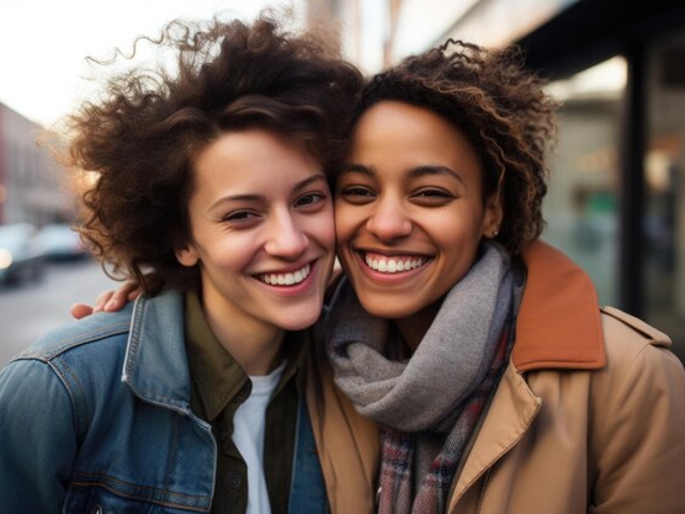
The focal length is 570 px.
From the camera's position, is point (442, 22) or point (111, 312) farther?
point (442, 22)

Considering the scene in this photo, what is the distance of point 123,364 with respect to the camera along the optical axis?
66.7 inches

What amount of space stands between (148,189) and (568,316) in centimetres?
142

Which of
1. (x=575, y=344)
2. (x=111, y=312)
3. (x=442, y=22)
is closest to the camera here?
(x=575, y=344)

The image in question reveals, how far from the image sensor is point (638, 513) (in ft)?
5.07

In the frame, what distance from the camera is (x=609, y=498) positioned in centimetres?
160

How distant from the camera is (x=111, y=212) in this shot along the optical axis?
202 centimetres

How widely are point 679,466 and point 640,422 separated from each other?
0.48 feet

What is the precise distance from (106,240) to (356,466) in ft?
4.02

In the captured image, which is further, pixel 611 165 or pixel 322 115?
pixel 611 165

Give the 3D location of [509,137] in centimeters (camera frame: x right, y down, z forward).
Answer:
(56, -40, 192)

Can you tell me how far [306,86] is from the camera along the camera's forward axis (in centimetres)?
197

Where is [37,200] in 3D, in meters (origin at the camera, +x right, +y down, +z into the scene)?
(-19.40, -3.61, 36.22)

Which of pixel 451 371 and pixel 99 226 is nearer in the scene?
pixel 451 371

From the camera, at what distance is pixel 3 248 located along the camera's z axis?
1596cm

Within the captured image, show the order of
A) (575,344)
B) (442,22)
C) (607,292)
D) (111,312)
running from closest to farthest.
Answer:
(575,344) → (111,312) → (607,292) → (442,22)

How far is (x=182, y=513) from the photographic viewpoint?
1.67 meters

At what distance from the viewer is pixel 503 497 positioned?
5.19 feet

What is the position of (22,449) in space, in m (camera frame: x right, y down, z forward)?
(-0.84, 0.50, 1.49)

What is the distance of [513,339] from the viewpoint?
73.3 inches

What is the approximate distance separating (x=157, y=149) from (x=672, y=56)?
6133 millimetres

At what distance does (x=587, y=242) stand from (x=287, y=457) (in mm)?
5392

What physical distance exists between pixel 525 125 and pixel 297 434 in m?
1.37
